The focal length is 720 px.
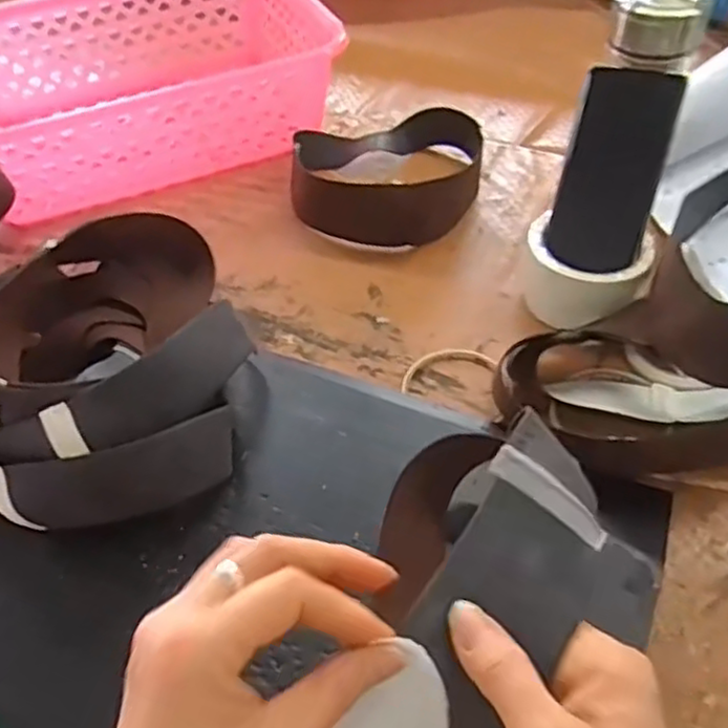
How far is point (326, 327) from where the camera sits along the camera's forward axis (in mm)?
616

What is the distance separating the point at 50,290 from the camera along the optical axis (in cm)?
59.5

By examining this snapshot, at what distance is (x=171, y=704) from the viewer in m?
0.226

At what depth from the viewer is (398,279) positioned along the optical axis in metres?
0.655

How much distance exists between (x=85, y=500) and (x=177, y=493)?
57mm

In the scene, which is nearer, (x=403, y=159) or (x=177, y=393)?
(x=177, y=393)

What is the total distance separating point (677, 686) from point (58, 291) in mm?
531

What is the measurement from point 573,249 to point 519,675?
1.344 ft

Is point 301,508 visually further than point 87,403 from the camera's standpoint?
Yes

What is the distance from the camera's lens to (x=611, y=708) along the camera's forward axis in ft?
0.804

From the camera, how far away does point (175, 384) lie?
0.460 metres

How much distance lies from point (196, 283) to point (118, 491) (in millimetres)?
209

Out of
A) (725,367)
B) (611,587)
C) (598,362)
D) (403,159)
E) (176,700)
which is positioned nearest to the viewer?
(176,700)

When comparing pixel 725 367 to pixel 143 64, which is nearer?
pixel 725 367

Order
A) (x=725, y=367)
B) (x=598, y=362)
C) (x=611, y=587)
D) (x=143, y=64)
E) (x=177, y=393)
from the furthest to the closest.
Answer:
(x=143, y=64)
(x=598, y=362)
(x=725, y=367)
(x=177, y=393)
(x=611, y=587)

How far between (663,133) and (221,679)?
50.6cm

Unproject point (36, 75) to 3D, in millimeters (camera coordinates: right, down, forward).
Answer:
(-401, -353, 881)

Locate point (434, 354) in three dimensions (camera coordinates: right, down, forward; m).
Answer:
(0.057, -0.008, 0.587)

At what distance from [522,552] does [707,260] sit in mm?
422

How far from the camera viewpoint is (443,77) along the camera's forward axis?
3.384 feet

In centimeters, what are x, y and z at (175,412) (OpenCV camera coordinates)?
(-12.2, 3.2, 46.0)

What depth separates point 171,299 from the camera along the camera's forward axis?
1.904 ft

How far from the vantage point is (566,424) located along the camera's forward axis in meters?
0.534
